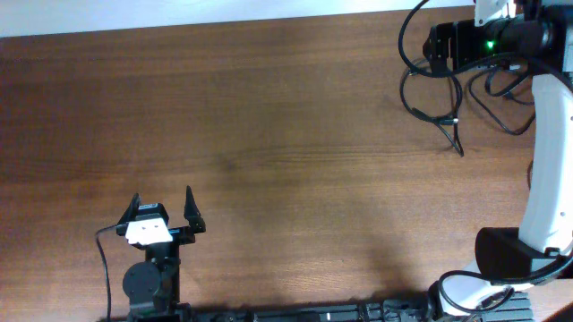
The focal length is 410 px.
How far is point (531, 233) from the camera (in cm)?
42.6
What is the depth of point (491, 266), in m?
0.482
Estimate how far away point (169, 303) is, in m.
0.673
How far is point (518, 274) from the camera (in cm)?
42.3
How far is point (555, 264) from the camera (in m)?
0.401
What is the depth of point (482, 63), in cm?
54.5
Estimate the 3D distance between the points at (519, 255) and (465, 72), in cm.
25.4
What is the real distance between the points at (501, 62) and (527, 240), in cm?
21.6
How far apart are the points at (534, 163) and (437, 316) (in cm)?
37.0
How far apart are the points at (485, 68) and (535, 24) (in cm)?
17.0
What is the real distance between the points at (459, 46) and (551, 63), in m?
0.169
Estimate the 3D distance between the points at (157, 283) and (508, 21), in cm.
58.5
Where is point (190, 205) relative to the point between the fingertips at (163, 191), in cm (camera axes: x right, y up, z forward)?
6.1, -2.0, -4.4
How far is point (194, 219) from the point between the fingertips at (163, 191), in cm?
9.7
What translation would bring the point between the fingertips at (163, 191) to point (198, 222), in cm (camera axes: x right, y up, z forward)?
7.6, -5.0, -4.5
